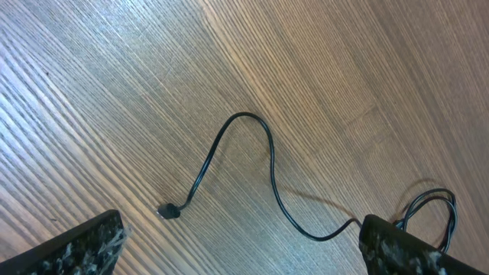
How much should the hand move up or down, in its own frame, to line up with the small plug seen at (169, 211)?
down 8.6 centimeters
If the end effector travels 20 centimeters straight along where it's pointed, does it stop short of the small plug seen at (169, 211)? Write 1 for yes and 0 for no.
0
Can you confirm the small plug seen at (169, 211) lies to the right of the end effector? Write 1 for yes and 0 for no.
0
